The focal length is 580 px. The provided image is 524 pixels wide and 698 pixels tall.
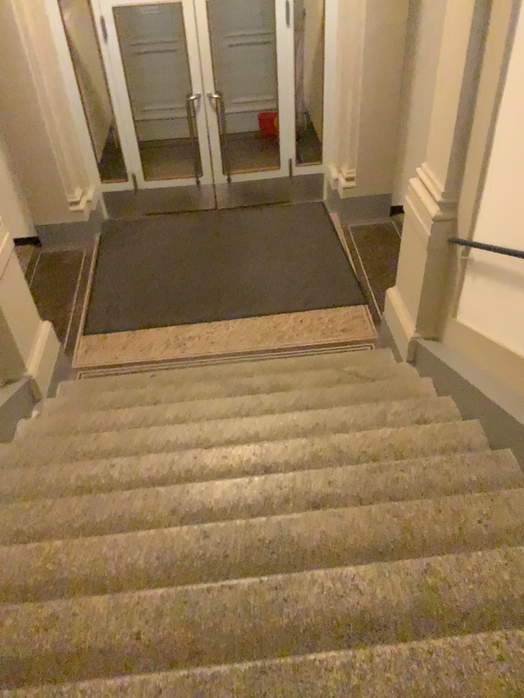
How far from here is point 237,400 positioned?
376 cm

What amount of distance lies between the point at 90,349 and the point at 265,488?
8.77ft

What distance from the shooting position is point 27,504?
2693 mm

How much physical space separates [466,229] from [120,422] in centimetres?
230

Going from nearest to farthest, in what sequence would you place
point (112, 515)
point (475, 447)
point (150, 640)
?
1. point (150, 640)
2. point (112, 515)
3. point (475, 447)

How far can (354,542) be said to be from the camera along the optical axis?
2.22m

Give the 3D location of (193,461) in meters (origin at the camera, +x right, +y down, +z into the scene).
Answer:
(-0.34, 0.61, 3.00)

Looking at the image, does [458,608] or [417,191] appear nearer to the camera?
[458,608]

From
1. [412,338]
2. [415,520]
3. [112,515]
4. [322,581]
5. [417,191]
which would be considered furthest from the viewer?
[412,338]

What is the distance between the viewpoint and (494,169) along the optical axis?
9.74 feet

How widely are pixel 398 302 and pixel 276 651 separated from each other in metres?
3.01

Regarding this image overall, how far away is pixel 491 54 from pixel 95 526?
2.81 meters

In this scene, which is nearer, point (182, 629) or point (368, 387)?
point (182, 629)

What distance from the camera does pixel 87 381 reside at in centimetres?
428

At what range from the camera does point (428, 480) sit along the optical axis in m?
2.59

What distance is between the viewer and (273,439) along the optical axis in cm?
318

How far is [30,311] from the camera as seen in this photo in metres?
3.91

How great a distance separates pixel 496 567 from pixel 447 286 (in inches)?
77.2

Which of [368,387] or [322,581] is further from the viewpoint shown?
[368,387]

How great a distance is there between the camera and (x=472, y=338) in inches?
132

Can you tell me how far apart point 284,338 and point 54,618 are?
318cm

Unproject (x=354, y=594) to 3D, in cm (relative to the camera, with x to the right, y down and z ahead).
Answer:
(31, 83, 192)

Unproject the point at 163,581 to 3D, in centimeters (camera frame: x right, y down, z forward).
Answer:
(-35, 87, 212)
